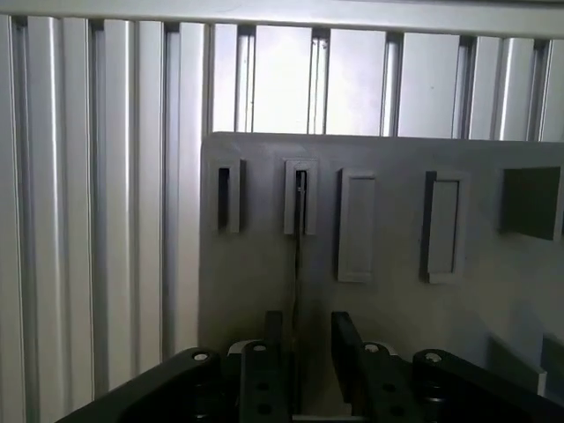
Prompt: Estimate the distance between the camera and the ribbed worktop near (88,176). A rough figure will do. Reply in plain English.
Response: 19 cm or so.

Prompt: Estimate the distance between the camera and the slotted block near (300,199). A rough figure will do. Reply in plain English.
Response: 16 cm or so.

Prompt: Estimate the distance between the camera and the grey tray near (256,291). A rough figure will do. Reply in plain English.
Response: 19 cm or so.

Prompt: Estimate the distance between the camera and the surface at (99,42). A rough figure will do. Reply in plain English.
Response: 19 cm or so.

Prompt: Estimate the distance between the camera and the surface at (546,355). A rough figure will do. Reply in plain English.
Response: 19 cm or so.

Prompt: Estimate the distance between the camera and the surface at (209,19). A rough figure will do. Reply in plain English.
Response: 18 cm or so.

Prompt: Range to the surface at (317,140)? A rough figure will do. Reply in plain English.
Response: Looks like 18 cm.

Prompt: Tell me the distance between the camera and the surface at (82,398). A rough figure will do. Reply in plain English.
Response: It's 20 cm away.

